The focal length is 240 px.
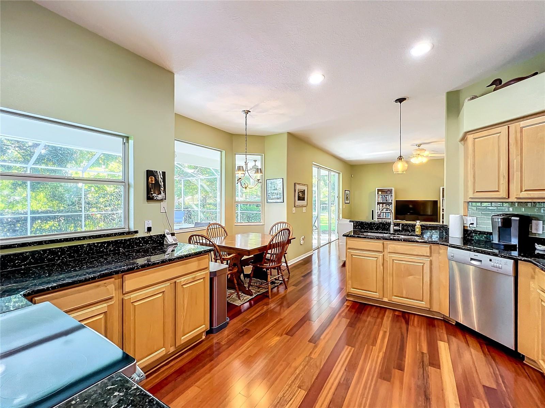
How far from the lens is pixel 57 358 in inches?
27.5

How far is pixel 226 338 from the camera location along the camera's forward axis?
238 cm

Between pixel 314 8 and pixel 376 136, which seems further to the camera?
pixel 376 136

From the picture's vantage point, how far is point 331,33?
2002mm

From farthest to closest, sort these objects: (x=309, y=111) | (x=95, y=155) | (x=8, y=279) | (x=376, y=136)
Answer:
(x=376, y=136) > (x=309, y=111) > (x=95, y=155) > (x=8, y=279)

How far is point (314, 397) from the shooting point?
1.66 metres

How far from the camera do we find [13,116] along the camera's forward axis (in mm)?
1677

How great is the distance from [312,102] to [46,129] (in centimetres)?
291

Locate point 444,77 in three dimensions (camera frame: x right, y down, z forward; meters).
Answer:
(1.94, -1.43, 2.70)

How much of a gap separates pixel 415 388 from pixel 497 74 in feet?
10.4

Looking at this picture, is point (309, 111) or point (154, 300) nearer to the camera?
point (154, 300)

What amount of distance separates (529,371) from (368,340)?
1.19m

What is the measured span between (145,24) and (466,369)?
3.77 meters

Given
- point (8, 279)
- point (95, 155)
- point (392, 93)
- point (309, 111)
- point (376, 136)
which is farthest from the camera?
point (376, 136)

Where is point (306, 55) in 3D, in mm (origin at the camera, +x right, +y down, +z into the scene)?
(327, -1430, 2309)

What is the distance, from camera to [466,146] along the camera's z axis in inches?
108

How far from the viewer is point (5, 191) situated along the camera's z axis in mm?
1661

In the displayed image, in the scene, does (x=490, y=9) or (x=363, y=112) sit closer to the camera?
(x=490, y=9)

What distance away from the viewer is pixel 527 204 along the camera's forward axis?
245 cm

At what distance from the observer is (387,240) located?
9.71 feet

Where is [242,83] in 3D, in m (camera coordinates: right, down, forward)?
(-0.36, -1.44, 2.87)

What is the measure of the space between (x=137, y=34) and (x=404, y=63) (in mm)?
2514

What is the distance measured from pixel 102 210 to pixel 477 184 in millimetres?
3742
